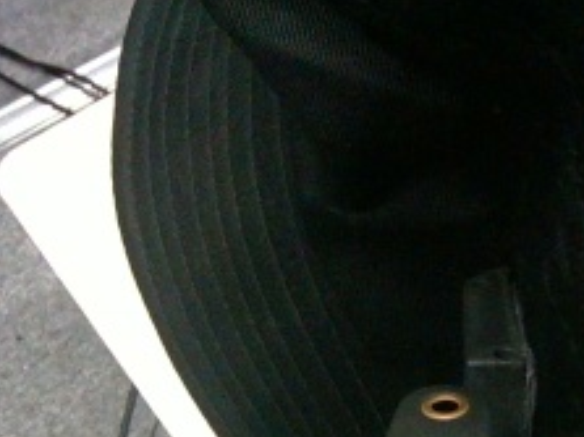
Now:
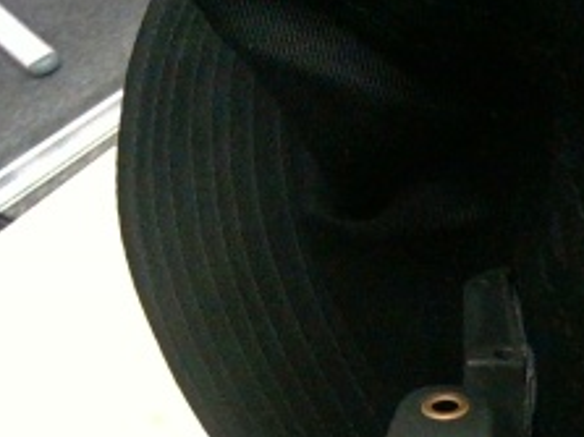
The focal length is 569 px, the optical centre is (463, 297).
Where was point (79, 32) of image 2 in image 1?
out of view
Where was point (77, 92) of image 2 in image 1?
out of view
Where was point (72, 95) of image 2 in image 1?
out of view
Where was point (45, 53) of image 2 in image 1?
out of view
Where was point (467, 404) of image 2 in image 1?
on the gripper
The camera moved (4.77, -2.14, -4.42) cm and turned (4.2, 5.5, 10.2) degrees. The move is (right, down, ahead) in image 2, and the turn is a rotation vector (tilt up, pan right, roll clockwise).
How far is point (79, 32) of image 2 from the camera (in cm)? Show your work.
Match in image 1: out of view, so can't triangulate
Estimated depth ~ 127.1 cm
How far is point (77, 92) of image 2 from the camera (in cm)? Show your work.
Match in image 1: out of view, so can't triangulate
Estimated depth ~ 121.1 cm
